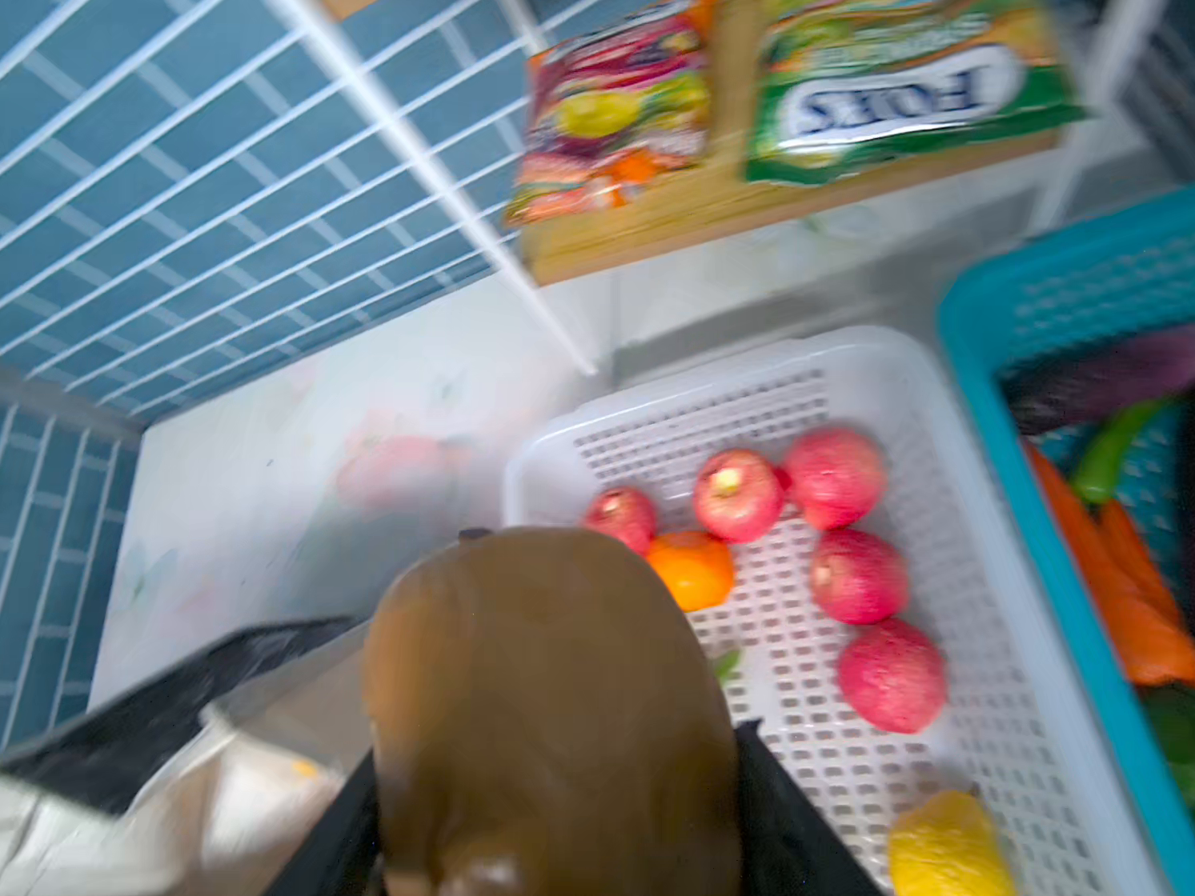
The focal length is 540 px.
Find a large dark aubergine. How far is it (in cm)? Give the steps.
Position in the image: (1078, 389)
Edge pixels: (1141, 334), (1159, 397)
Span in pixels = sqrt((1159 - 1141)**2 + (397 - 334)**2) = 66 px
Actual span ~ 3.6 cm
Depth = focal length * actual span / span in pixels = 540 * 3.6 / 66 = 29.5 cm
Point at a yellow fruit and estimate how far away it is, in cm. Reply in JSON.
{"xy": [944, 849], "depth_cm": 26.6}
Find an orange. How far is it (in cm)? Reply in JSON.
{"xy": [688, 558], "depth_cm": 35.0}
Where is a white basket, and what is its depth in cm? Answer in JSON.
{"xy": [1014, 742], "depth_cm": 25.6}
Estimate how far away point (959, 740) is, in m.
0.303
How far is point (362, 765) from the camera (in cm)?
8.4
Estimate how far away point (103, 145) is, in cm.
46.5
